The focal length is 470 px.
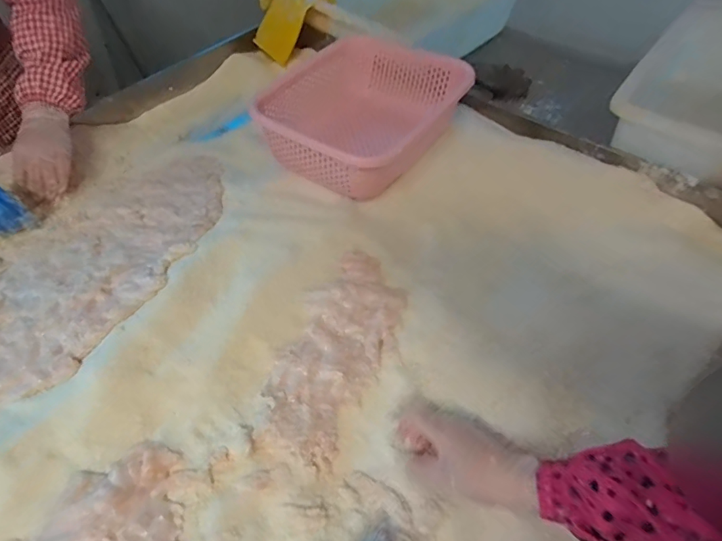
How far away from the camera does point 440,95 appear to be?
2.786ft

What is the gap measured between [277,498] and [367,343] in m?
0.203

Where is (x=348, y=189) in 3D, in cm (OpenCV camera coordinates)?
(-2.2, -11.9, 69.3)

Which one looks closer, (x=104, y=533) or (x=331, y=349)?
(x=104, y=533)

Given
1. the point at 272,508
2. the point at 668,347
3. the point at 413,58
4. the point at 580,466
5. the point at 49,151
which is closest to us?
the point at 580,466

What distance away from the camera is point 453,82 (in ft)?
2.729

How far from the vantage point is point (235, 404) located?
512 mm

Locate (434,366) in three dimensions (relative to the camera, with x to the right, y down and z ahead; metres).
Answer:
(0.085, 0.116, 0.583)

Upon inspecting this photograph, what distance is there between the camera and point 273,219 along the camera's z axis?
0.655m

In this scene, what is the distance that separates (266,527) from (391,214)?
1.580 feet

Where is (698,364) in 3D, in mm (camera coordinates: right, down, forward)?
(380, 107, 592)

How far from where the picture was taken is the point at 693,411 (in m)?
0.548

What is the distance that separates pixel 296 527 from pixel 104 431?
0.722 feet

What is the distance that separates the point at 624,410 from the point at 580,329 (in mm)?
123

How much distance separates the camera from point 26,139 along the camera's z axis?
68.4cm

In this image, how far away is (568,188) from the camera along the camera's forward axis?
81.1 centimetres

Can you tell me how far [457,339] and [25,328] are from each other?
52.4 centimetres

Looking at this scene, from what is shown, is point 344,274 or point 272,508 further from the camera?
point 344,274

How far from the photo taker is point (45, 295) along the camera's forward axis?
1.796 feet

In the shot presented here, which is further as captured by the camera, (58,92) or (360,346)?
(58,92)

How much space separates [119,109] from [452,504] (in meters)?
0.898

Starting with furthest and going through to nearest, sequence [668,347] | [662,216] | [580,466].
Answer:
[662,216] > [668,347] > [580,466]

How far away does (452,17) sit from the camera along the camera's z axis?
1265mm
